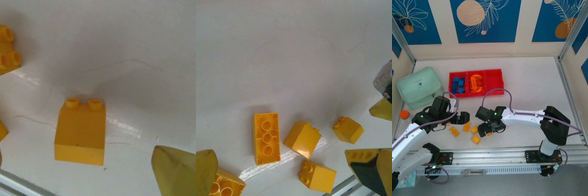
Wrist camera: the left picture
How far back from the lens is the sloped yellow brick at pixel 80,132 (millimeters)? 107 mm
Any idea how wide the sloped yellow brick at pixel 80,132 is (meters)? 0.031 m
